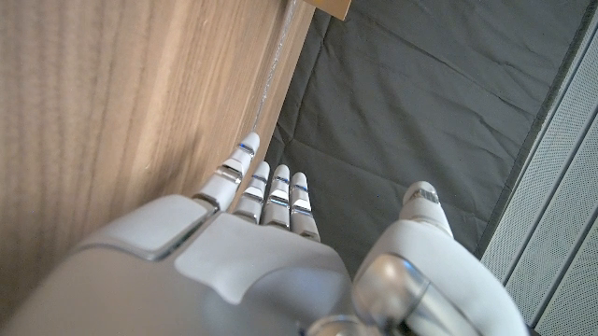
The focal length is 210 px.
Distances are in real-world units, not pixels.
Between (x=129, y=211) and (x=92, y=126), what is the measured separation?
0.064 meters

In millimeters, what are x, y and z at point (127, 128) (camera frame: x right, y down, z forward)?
(-95, -24, 113)

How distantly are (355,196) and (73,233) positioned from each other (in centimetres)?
65.3

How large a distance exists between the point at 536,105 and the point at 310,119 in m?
0.775

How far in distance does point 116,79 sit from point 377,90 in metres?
0.671

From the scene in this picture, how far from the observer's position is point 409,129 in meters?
0.675

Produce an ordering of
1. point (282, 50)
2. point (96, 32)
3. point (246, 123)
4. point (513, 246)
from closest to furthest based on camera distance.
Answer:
point (96, 32), point (246, 123), point (282, 50), point (513, 246)

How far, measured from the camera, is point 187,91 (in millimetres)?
153

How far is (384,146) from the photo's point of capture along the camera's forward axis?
2.215 ft

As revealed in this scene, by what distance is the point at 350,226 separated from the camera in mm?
700

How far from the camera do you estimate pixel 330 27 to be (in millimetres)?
614

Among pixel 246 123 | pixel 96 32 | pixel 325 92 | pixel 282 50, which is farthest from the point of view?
pixel 325 92

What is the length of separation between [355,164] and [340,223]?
188 mm

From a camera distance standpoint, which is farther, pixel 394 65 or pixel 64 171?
pixel 394 65

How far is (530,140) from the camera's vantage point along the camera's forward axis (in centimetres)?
71.9

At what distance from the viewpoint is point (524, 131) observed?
0.712 meters

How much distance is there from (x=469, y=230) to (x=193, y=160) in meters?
0.898

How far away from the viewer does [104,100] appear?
9.5 centimetres

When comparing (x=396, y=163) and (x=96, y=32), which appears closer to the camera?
(x=96, y=32)

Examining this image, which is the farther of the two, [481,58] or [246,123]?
[481,58]

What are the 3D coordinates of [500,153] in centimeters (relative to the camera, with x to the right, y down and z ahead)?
(68.0, -7.0, 71.4)

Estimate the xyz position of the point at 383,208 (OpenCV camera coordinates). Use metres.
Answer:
(0.273, 0.104, 0.701)

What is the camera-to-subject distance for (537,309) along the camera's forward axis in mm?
1133
